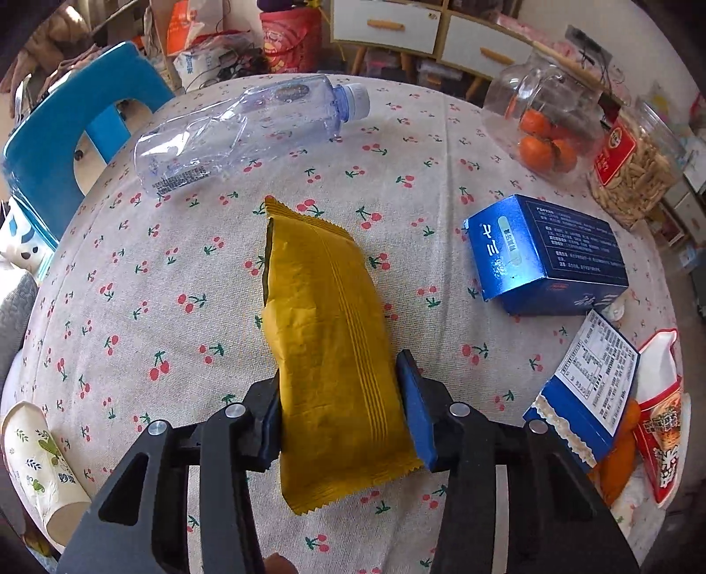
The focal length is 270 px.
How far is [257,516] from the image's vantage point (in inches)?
3.56

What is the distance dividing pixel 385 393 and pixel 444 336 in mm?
53

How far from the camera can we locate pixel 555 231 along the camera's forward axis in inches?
4.67

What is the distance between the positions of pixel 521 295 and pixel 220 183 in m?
0.21

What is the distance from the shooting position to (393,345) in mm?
128

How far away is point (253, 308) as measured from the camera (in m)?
0.13

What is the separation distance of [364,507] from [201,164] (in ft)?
0.72

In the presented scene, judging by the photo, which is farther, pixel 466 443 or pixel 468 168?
pixel 468 168

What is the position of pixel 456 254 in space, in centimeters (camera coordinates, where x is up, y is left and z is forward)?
(2.3, -6.4, 15.2)

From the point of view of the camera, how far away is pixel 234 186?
169 millimetres

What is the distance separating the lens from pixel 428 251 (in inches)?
5.94

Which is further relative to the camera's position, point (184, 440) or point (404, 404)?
point (404, 404)

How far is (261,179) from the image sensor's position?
0.17 m

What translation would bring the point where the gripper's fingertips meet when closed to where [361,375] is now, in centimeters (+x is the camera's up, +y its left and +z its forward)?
(0.6, -0.5, -3.8)

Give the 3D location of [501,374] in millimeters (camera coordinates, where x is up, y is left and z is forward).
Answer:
(-44, -83, 126)

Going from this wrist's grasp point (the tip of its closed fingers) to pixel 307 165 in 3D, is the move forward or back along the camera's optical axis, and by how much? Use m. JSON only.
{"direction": "forward", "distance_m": 0.047}

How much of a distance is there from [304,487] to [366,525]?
4.6 centimetres

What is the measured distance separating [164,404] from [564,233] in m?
0.24

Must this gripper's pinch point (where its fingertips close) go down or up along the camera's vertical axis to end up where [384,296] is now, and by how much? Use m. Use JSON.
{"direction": "up", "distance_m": 0.033}

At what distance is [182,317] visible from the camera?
0.13 meters

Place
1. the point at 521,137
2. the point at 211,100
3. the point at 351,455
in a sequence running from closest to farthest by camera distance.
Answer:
1. the point at 351,455
2. the point at 521,137
3. the point at 211,100

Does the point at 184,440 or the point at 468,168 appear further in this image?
the point at 468,168

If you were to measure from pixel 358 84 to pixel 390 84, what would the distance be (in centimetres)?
12.2

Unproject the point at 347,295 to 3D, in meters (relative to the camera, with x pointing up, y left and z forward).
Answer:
(-0.001, 0.000, 0.102)

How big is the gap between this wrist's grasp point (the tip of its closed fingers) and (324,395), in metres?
0.04

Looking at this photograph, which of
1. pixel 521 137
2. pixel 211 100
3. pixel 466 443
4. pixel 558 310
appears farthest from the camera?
pixel 211 100

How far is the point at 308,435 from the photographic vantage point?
8.1cm
